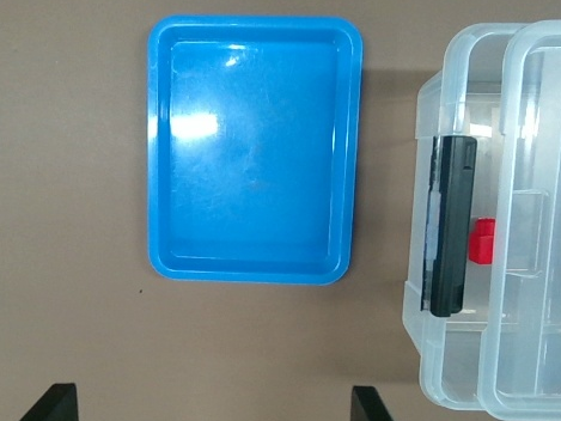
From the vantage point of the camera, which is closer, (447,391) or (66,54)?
(447,391)

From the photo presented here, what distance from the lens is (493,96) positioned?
0.62 m

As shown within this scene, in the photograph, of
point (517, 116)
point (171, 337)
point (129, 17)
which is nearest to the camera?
point (517, 116)

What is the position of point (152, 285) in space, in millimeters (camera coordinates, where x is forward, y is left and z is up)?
(630, 179, -104)

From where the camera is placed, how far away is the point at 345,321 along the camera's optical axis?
0.65 metres

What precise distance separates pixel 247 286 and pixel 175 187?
16.7cm

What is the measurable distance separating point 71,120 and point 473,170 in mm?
490

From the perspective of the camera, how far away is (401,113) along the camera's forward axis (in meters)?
0.62

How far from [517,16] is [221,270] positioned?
495mm

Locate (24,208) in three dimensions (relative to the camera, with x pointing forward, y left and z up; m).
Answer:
(0.611, 0.353, 0.003)

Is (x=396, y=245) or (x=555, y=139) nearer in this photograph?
(x=555, y=139)

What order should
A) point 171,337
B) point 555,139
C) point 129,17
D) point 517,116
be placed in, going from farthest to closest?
point 171,337 → point 129,17 → point 555,139 → point 517,116

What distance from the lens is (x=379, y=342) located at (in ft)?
2.14

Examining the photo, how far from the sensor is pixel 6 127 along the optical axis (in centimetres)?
59.9

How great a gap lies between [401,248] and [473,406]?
0.22m

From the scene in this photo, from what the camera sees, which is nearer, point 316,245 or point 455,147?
point 455,147

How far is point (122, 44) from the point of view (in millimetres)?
597

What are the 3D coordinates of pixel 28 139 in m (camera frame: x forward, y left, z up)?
(0.602, 0.340, 0.096)

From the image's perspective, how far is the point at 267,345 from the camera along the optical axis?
646mm

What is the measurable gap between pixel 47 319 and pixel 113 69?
14.15 inches

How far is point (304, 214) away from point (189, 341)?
241mm

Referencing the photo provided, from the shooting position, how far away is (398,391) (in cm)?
66.2

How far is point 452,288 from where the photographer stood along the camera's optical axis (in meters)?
0.47
